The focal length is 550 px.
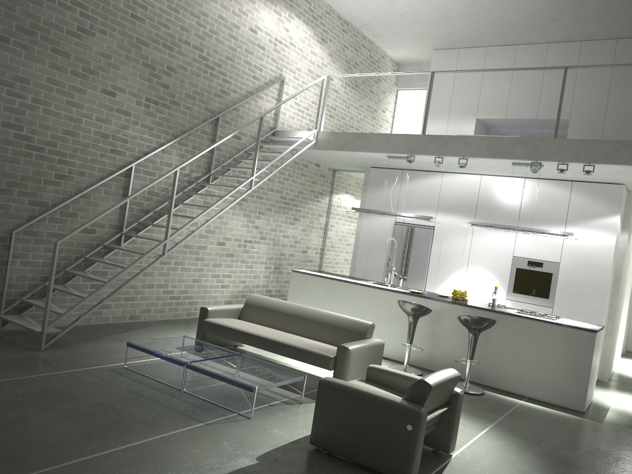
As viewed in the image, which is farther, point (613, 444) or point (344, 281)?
point (344, 281)

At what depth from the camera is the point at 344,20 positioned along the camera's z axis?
36.3 ft

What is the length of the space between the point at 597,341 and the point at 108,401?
5.45m

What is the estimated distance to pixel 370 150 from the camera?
339 inches

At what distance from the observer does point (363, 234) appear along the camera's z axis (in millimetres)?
10234

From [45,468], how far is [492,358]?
5.36 meters

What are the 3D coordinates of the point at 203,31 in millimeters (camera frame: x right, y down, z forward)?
(-1648, -3011, 8006)

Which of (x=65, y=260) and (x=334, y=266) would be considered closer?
(x=65, y=260)

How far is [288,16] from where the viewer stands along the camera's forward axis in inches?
377

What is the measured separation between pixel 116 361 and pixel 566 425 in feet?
15.6

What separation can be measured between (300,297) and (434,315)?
2215mm

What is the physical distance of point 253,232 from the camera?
956 cm

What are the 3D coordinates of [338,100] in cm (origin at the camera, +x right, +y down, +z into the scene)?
(46, -281, 1126)

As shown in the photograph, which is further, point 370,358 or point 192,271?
point 192,271

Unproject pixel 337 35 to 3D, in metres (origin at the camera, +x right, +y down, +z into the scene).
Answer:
(0.44, -4.03, 10.94)

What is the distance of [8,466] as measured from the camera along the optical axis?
3.17 meters

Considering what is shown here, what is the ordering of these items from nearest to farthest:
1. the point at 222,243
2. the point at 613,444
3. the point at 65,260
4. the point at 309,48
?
1. the point at 613,444
2. the point at 65,260
3. the point at 222,243
4. the point at 309,48

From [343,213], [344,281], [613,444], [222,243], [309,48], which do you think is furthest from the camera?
[343,213]

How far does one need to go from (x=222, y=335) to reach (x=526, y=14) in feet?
25.5

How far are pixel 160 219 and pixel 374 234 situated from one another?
160 inches

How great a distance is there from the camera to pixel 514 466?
4.37m

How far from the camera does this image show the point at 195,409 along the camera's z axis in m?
4.57

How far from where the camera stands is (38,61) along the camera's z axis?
6.08 metres
